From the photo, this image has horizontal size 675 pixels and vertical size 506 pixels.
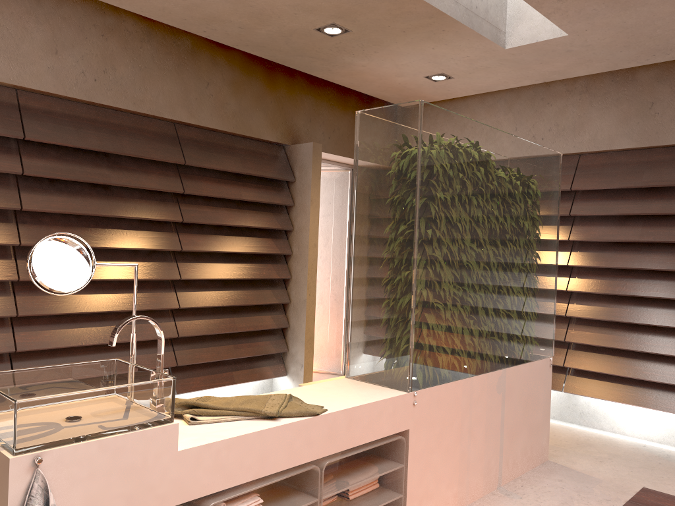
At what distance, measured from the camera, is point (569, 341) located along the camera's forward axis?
4.35 metres

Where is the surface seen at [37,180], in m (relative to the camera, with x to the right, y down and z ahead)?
(-1.67, -0.40, 3.25)

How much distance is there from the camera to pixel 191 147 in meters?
3.93

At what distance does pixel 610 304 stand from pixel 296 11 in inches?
116

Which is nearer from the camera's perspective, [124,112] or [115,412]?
[115,412]

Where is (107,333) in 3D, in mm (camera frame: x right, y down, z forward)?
(-1377, 484, 3503)

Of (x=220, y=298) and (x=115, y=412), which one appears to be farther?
(x=220, y=298)

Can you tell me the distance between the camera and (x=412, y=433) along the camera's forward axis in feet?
7.93

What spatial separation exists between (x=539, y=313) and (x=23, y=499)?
8.87 feet

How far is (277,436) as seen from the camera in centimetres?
187

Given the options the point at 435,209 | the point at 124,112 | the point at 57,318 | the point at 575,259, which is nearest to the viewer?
the point at 435,209

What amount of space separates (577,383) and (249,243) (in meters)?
2.64

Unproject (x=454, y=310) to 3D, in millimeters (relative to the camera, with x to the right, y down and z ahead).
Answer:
(525, 259, 2624)

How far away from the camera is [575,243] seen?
443cm

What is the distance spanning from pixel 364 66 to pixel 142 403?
3.23m

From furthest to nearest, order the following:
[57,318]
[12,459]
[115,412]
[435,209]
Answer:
[57,318], [435,209], [115,412], [12,459]

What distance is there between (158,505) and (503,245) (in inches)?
80.3

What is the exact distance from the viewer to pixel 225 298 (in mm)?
4123

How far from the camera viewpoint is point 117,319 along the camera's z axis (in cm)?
359

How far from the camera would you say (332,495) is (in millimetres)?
2282

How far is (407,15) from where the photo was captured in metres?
3.24

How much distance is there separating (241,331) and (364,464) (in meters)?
2.04

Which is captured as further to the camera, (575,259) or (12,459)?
(575,259)
